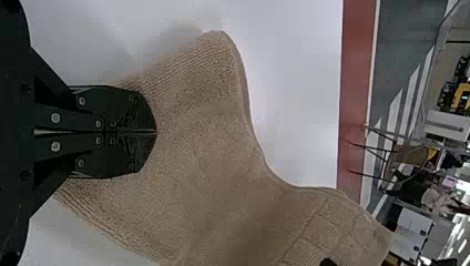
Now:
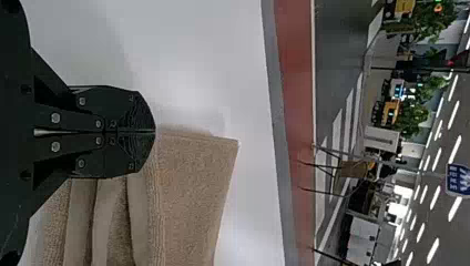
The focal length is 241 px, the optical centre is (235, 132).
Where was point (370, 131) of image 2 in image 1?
[435, 116]
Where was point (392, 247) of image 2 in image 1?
[447, 246]
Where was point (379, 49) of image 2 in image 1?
[461, 18]
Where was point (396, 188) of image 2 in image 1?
[459, 183]
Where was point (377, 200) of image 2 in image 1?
[434, 193]
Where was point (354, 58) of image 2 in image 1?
[426, 29]
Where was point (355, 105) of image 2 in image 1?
[419, 85]
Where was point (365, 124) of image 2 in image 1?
[429, 108]
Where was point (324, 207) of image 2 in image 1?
[370, 194]
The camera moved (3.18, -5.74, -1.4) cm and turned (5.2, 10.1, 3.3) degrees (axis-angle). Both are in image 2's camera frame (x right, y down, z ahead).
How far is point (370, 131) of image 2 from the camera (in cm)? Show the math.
Match in image 1: (435, 116)
Lens distortion: small
Corrected for the turn = (435, 116) rotated by (-5.2, -10.1, -3.3) degrees = (371, 130)
Parallax in x = 371 - 370 = 1 px, too small to triangulate
Depth ≈ 705.4 cm
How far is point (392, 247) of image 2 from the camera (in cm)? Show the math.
Match in image 1: (447, 246)
Lens distortion: small
Corrected for the turn = (447, 246) rotated by (-5.2, -10.1, -3.3) degrees = (394, 247)
Parallax in x = 394 - 392 = 2 px, too small to triangulate
Depth ≈ 721.4 cm
